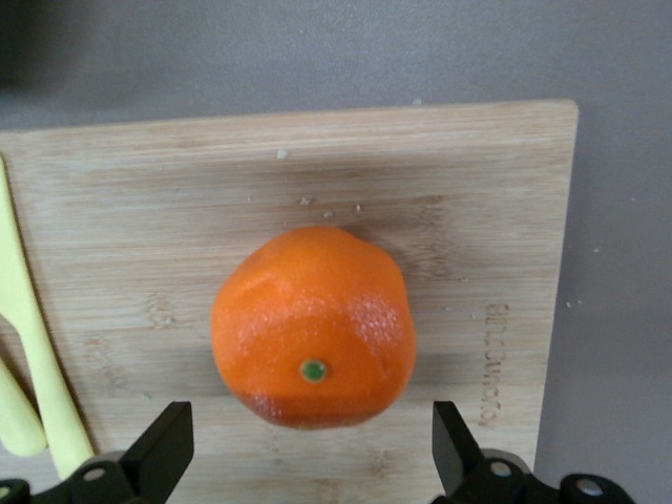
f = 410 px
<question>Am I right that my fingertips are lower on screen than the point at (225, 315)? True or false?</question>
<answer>true</answer>
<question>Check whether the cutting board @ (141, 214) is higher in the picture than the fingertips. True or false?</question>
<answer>true</answer>
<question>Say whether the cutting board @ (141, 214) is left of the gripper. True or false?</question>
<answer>true</answer>
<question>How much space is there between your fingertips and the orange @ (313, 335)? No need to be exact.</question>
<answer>0.06 m</answer>
